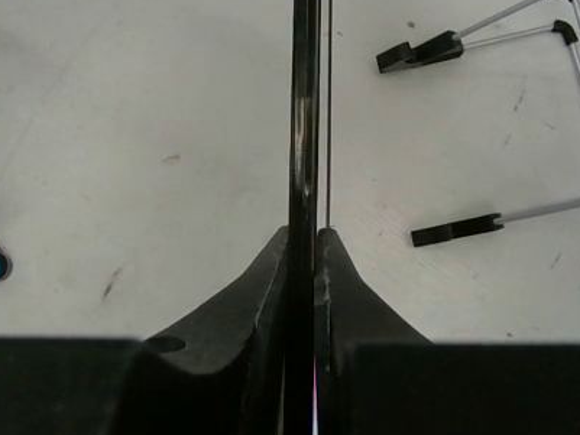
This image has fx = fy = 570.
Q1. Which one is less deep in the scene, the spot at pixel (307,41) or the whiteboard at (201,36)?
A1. spot at pixel (307,41)

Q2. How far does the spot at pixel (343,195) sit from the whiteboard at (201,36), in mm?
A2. 184

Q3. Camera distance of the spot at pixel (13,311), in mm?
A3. 480

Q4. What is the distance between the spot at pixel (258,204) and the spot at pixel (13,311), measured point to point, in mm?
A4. 216

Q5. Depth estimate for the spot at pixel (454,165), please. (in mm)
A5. 456

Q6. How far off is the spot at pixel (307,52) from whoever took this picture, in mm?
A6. 112

